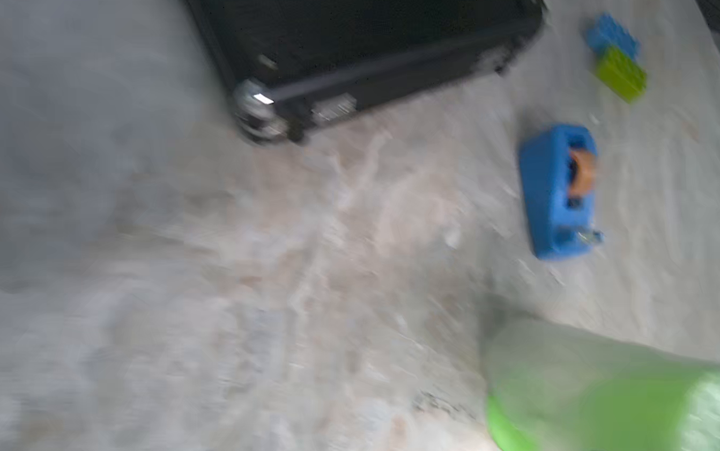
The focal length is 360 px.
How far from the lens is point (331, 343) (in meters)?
0.282

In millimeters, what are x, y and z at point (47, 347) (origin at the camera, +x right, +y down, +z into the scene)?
(-196, 74, 248)

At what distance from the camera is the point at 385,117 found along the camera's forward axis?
340 millimetres

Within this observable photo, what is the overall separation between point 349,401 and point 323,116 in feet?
0.689

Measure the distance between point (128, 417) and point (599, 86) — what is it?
55.4 centimetres

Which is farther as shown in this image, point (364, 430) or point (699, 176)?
point (699, 176)

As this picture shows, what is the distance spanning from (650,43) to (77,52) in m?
0.632

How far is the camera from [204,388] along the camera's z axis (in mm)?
258

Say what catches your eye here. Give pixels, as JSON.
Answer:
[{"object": "wrapped wine glass", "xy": [644, 416]}]

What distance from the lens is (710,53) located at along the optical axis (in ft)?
1.650

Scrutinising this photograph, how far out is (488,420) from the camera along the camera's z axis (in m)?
0.293

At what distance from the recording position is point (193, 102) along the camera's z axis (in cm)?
30.4

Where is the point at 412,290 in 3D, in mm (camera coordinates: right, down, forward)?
(47, 53, 307)

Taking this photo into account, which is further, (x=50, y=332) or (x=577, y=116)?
(x=577, y=116)

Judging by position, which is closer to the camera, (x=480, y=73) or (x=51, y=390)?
(x=51, y=390)

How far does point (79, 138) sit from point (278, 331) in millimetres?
187

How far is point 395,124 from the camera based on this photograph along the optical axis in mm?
341

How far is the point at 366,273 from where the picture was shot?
30.1cm
